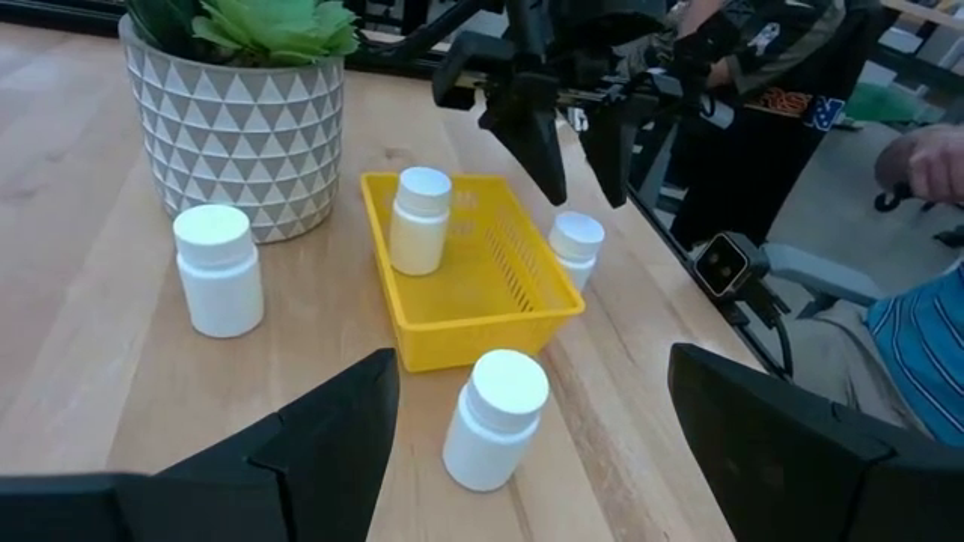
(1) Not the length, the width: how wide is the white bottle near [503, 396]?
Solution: I'd say 1.5 in.
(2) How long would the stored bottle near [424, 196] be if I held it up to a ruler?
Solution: It's about 3.1 in long.
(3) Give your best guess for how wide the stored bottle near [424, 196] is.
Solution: Probably around 1.5 in.
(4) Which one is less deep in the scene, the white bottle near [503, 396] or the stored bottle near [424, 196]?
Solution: Pretty sure it's the white bottle.
